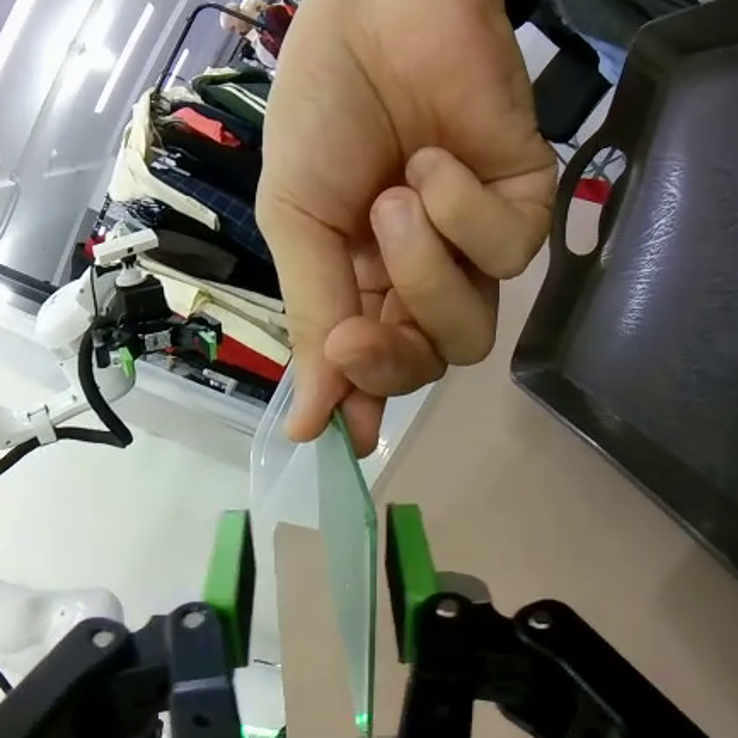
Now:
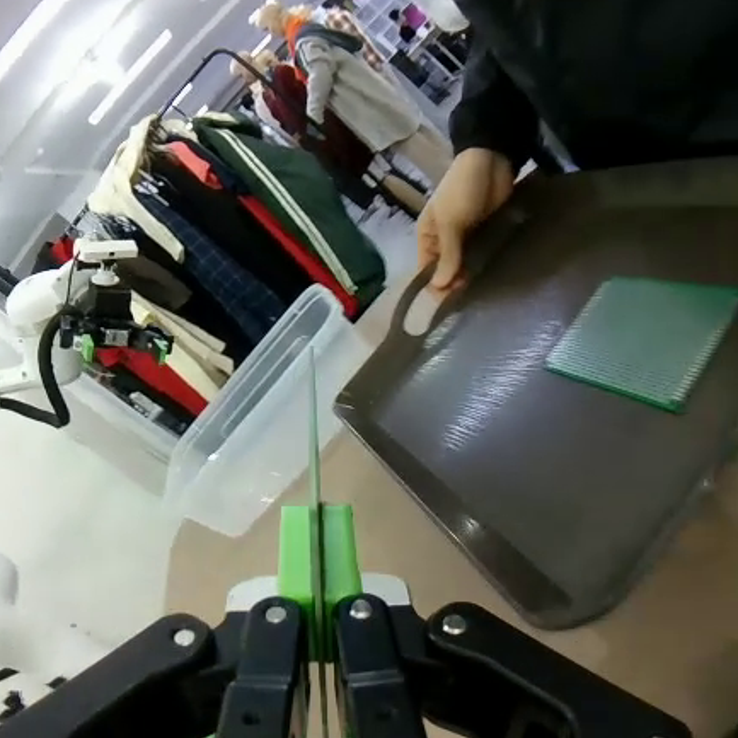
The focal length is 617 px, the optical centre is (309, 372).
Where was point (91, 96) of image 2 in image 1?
[89, 86]
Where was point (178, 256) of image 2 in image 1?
[213, 224]
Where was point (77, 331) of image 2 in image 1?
[112, 346]
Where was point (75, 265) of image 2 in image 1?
[94, 271]
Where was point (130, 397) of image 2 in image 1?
[203, 374]
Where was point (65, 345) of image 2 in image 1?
[103, 364]
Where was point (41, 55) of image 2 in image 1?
[26, 60]
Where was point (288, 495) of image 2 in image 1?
[387, 476]
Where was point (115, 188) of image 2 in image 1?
[131, 171]
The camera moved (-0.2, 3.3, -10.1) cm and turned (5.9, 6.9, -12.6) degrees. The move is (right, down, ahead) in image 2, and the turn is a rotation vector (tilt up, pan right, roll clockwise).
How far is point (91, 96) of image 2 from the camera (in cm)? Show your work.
Same point in image 1: (89, 86)
Lens distortion: too large to triangulate
Depth ≈ 432.0 cm
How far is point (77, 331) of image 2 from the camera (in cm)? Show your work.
Same point in image 1: (112, 346)
Lens distortion: too large to triangulate
Depth ≈ 77.0 cm
